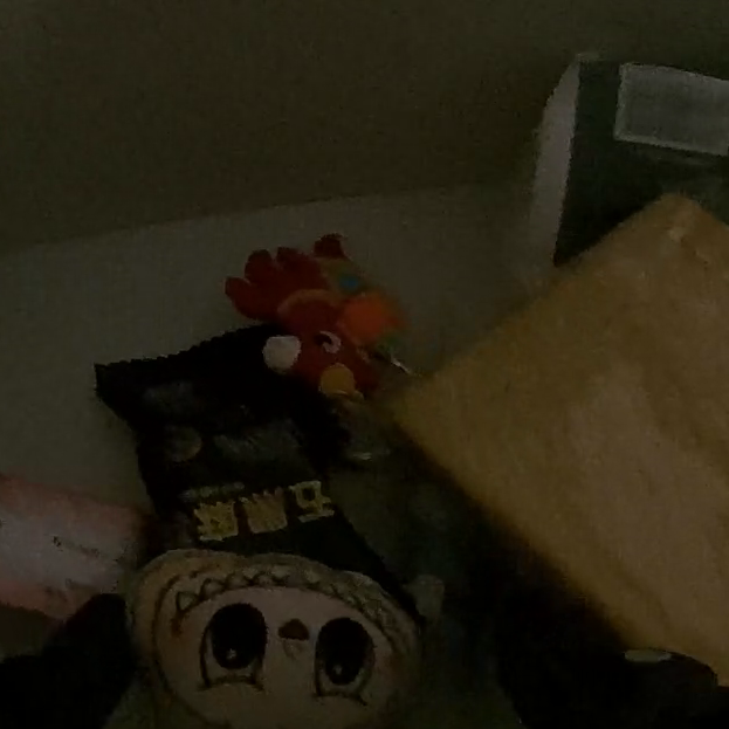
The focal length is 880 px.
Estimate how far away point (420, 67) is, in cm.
18.5
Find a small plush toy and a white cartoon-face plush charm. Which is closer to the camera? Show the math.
Small plush toy: at (335, 317), depth ≈ 19.1 cm
White cartoon-face plush charm: at (276, 660), depth ≈ 14.3 cm
Depths: 14.3 < 19.1
Closer to the camera: white cartoon-face plush charm
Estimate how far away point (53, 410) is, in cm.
20.6
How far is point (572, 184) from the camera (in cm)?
18.1
